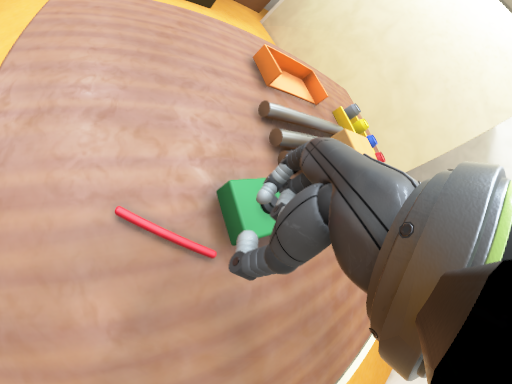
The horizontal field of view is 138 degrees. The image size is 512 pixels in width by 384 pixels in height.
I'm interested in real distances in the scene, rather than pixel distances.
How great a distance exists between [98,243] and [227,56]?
1.576ft

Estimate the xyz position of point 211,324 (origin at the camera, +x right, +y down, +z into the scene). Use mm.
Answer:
(-52, 156, 213)

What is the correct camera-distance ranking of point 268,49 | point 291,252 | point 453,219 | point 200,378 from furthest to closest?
point 268,49 > point 200,378 > point 291,252 > point 453,219

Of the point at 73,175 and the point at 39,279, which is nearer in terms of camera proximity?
the point at 39,279

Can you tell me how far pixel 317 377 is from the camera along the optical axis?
0.26 meters

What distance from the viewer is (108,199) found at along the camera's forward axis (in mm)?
194

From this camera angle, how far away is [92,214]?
177mm

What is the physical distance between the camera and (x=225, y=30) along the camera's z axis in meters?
0.50

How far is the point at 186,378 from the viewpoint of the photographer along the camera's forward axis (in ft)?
0.54

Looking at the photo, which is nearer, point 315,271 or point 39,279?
point 39,279

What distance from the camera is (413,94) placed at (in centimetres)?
176.5

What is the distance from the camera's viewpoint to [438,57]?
1406mm

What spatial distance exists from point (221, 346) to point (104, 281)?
15.4cm

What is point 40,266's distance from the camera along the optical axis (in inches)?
4.75

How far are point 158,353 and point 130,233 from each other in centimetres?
13.6

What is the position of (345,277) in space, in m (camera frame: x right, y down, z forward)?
(0.194, 0.185, 0.406)

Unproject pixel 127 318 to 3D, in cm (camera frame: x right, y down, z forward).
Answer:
(-13.1, 12.9, 16.1)

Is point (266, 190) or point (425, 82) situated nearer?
point (266, 190)

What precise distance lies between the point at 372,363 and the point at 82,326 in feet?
9.66

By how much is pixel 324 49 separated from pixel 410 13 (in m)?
1.42

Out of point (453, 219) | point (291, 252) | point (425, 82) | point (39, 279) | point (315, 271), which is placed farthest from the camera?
point (425, 82)

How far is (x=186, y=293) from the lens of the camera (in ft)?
0.69

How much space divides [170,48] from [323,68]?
9.624ft
